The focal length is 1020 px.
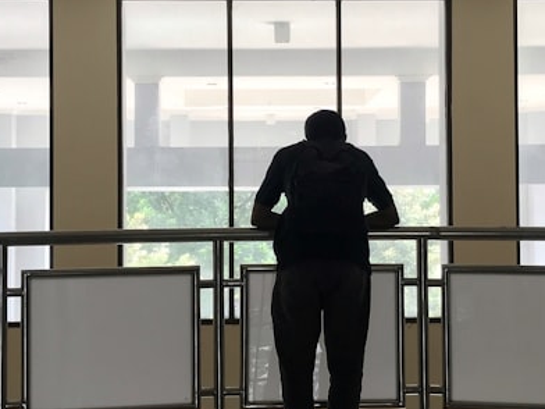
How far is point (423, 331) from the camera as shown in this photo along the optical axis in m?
4.78

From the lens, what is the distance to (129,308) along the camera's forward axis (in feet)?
16.1

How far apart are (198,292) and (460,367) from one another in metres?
1.33

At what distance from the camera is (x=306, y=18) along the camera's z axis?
39.9 ft

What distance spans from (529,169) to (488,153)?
24.0 inches

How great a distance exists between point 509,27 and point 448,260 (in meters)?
2.79

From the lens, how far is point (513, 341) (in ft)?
16.1

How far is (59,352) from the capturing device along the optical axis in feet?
15.9

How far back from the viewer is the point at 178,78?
12.2 metres

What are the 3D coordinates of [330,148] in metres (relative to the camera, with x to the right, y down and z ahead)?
(0.25, -0.24, 4.33)

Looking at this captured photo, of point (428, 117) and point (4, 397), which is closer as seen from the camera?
point (4, 397)

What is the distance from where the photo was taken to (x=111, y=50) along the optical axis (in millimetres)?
11739

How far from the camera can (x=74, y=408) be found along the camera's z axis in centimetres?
484

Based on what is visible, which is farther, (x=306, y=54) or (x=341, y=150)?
(x=306, y=54)

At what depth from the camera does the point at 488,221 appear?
11688 millimetres

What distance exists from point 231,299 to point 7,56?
259 inches

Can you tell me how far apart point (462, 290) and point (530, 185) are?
7304 millimetres

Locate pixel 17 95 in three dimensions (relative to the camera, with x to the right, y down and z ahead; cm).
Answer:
(-302, -129, 1210)

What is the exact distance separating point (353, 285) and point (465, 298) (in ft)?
3.06

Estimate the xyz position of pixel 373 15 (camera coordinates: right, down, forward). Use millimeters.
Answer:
(1200, -2238, 12016)
